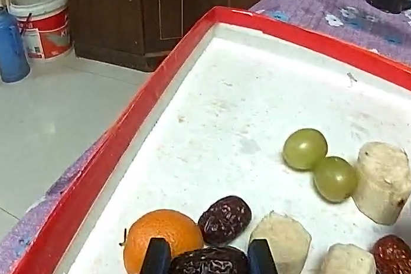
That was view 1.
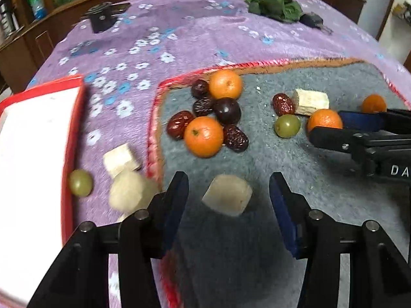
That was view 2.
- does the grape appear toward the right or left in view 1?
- right
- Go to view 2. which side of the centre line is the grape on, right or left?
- left
